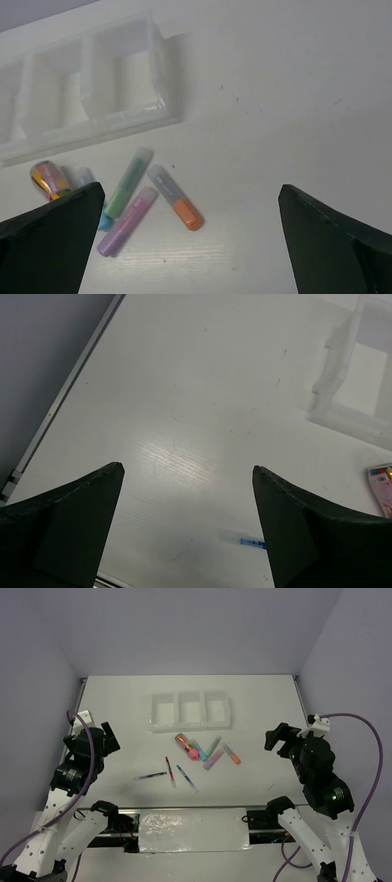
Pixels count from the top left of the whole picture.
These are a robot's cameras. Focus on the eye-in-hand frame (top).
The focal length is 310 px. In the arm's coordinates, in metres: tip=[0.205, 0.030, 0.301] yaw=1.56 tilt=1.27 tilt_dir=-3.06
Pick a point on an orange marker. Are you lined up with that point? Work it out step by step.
Orange marker: at (177, 204)
Going straight down, the gripper lands at: (262, 247)
Gap right in the image ≈ -0.115 m
Gap up in the image ≈ 0.061 m
Image right, in the arm's axes = (cos(yaw), sin(yaw)) = (cos(1.56), sin(1.56)) = (0.011, 1.000)
Image up, in the arm's axes = (-sin(yaw), cos(yaw)) = (-1.000, 0.011)
Move = gap right × image right + gap up × image up = -0.115 × (0.011, 1.000) + 0.061 × (-1.000, 0.011) = (-0.062, -0.114) m
Target = tip + move = (0.205, 0.030) + (-0.062, -0.114) = (0.143, -0.084) m
Length of the move = √((-0.062)² + (-0.114)²) = 0.130 m
Lined up (within 0.02 m)? 0.130 ≥ 0.02, so no
